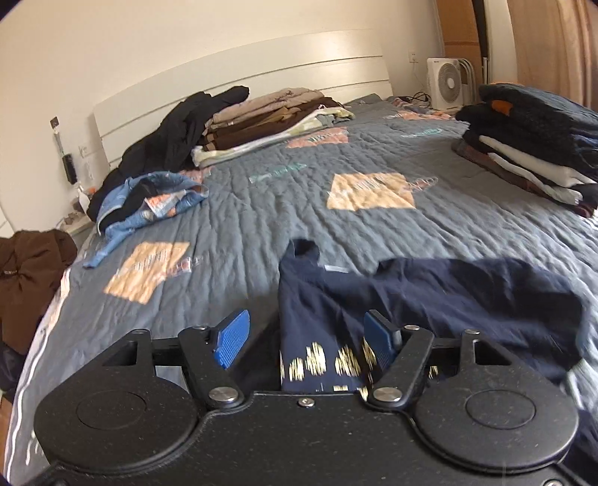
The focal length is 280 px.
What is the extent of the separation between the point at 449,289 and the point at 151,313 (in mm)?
462

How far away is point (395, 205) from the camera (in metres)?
0.553

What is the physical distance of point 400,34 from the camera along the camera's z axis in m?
1.394

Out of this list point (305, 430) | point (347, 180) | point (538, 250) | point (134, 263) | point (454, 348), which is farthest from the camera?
point (347, 180)

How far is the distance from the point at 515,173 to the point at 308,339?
620 millimetres

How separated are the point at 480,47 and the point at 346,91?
990 mm

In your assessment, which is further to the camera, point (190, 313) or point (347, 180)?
point (347, 180)

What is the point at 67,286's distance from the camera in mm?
551

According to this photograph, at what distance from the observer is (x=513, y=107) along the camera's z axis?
481 mm

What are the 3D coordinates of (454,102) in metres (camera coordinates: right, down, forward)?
(0.930, -0.897, 1.398)

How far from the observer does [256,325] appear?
1.197ft

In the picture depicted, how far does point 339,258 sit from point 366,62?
151.4cm

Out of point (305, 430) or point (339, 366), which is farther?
point (339, 366)

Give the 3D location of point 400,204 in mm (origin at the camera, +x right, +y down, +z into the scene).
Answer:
(195, -86, 549)

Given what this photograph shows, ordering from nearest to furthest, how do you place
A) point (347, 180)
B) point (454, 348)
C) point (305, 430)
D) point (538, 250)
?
point (305, 430), point (454, 348), point (538, 250), point (347, 180)

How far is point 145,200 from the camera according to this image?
29.07 inches

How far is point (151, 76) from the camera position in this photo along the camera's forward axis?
1124 millimetres

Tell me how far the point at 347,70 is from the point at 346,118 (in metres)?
0.489

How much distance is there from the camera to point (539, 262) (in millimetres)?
331

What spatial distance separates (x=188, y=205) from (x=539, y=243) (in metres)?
0.836

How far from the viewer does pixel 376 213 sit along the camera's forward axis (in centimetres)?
53.7

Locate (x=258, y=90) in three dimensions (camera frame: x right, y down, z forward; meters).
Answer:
(-0.255, -0.843, 1.327)

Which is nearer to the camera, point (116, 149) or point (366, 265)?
point (366, 265)
